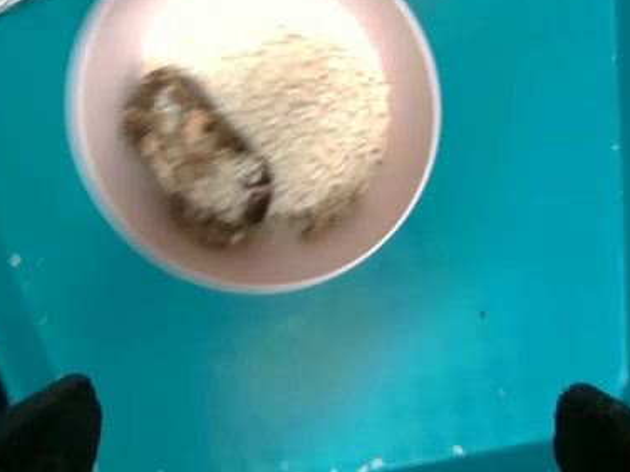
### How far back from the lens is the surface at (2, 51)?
0.213 m from the camera.

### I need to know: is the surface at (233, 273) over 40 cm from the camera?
no

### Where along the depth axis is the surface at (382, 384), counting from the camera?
The depth is 0.268 m.

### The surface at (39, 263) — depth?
Approximately 0.244 m.

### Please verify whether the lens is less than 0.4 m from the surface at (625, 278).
yes

